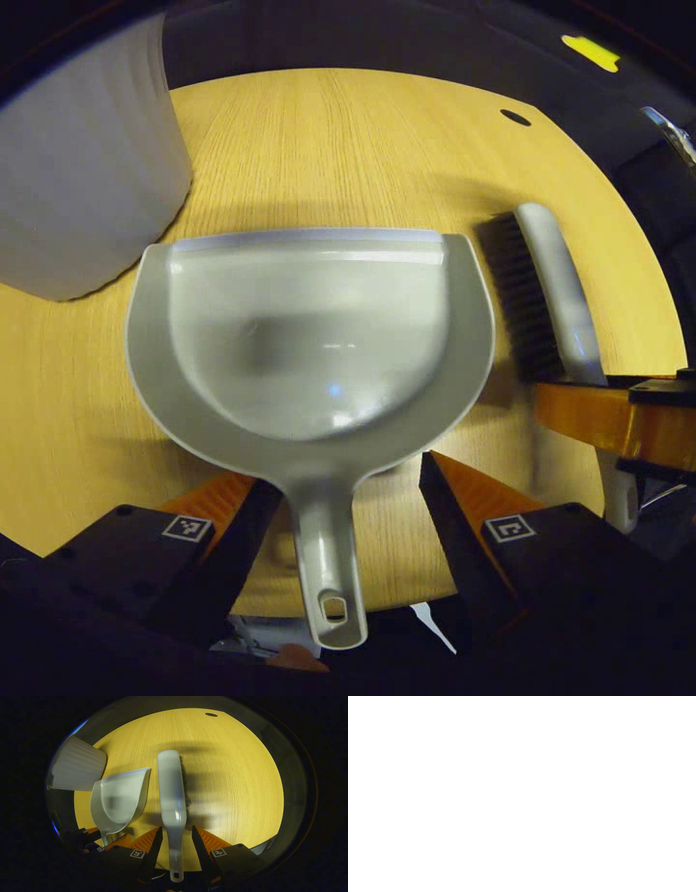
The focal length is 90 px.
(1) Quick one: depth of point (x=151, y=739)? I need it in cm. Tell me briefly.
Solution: Around 14.7 cm.
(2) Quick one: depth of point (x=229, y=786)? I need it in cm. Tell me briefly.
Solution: Roughly 13.3 cm.
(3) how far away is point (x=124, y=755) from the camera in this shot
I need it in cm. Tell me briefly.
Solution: 15.8 cm from the camera.
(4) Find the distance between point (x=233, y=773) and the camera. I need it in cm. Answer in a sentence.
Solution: I'd estimate 13.2 cm.
